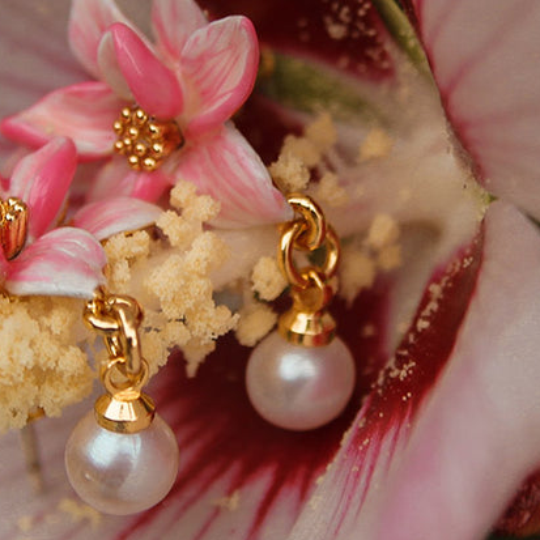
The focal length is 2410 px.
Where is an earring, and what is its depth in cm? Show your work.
Pixel: (303, 332)
Edge pixels: (297, 429), (309, 200)
Size in the image = √((309 - 297)² + (429 - 200)²) = 229 px
Real size ≈ 1.3 cm
Distance = focal length × real size / size in the image = 2410 × 1.3 / 229 = 13.7 cm
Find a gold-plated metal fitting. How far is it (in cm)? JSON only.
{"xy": [309, 273], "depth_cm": 13.7}
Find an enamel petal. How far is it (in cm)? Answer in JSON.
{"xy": [71, 118], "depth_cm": 13.8}
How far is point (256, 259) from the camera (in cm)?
13.8
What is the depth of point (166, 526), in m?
0.139
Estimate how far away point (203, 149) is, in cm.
13.6
